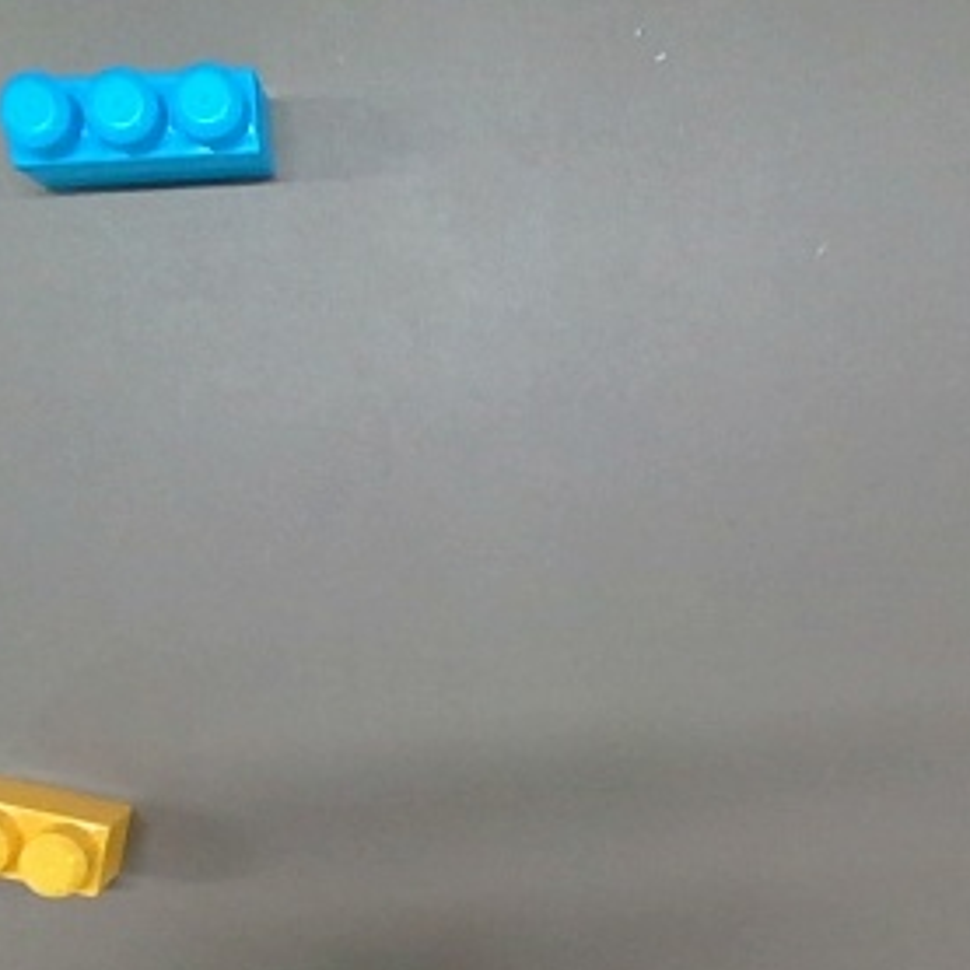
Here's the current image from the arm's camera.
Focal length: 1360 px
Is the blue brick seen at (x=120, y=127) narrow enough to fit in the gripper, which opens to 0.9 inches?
nope
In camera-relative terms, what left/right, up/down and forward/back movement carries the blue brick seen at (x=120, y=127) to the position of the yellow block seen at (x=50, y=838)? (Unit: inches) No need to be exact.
1 to the left; 11 down; 1 forward
